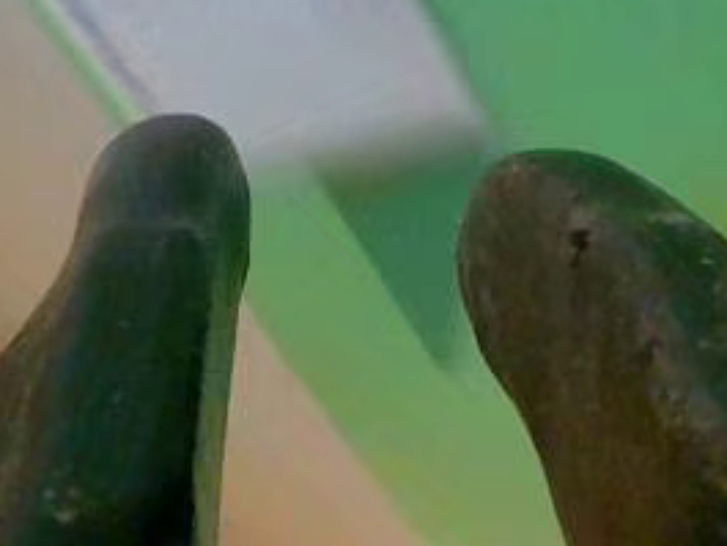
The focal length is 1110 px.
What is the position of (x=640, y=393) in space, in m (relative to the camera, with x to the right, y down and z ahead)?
(0.017, 0.007, 0.070)

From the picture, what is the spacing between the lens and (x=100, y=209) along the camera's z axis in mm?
81

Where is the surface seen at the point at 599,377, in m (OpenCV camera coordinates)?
(0.015, 0.007, 0.075)

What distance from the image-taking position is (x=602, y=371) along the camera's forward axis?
0.075m

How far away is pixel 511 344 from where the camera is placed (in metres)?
0.093

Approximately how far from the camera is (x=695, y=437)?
6.5cm

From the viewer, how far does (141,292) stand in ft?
0.228

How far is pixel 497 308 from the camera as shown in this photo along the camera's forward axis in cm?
9.6

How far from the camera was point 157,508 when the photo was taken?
0.204 ft

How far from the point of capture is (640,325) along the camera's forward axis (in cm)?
7.2

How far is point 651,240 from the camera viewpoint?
0.079 meters
